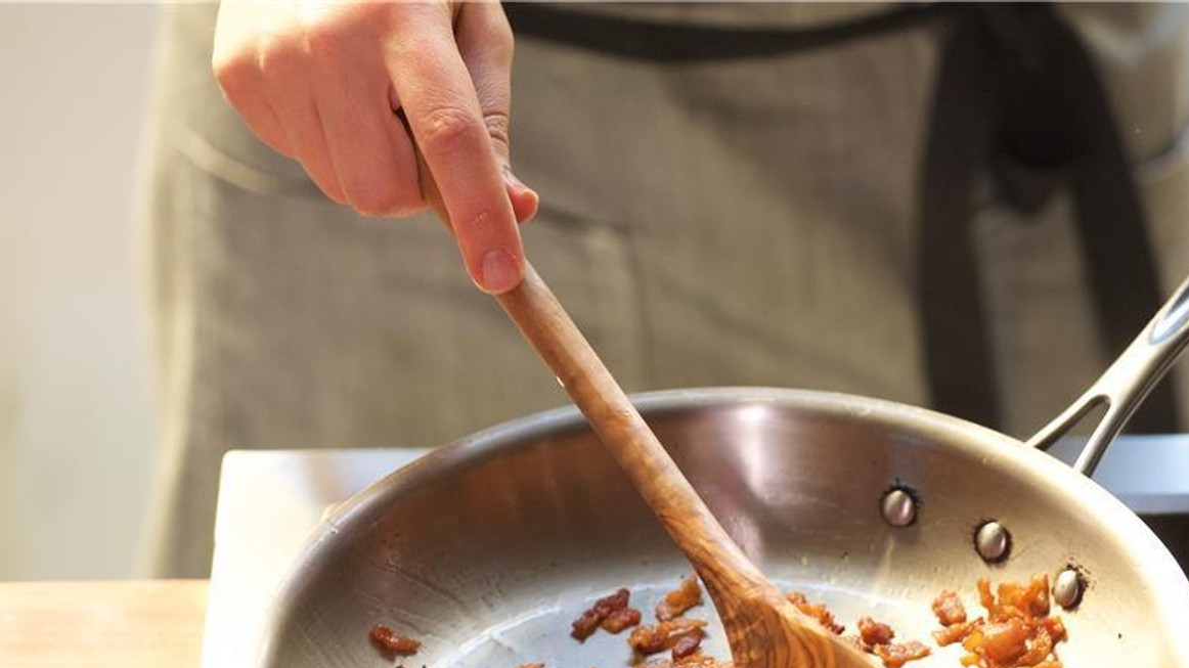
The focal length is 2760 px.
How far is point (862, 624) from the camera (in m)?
0.864
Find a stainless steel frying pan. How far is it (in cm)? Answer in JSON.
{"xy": [815, 536], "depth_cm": 89.3}
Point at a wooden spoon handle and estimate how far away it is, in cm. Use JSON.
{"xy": [618, 427], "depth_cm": 81.9}
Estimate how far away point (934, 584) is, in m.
0.878
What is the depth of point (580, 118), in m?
1.120
